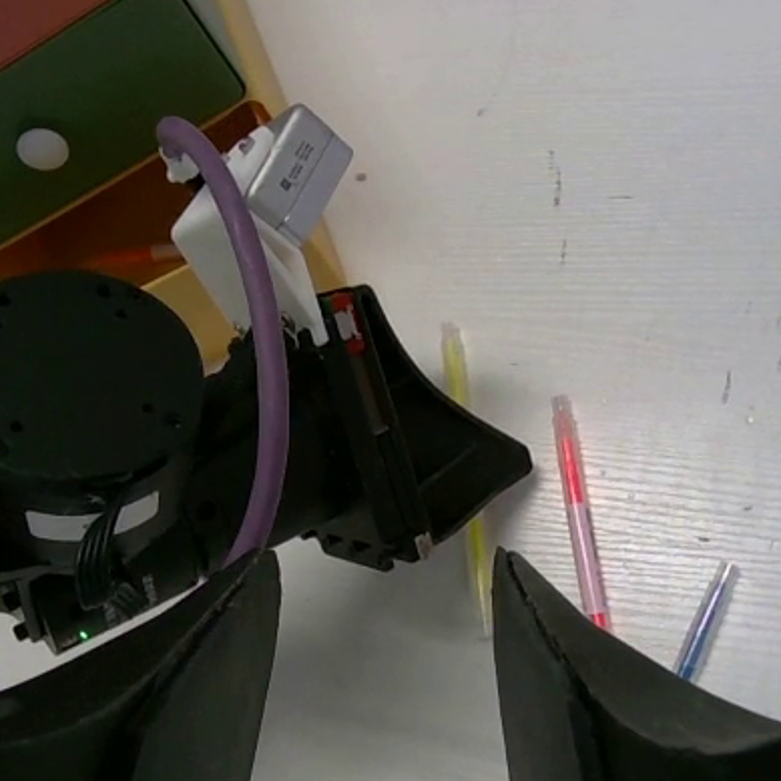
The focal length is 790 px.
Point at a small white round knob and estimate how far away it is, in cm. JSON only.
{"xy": [45, 149], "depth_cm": 35.6}
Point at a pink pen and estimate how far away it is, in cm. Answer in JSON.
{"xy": [563, 414], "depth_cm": 36.1}
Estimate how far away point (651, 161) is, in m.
0.382
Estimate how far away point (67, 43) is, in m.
0.319
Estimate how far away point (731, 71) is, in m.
0.381
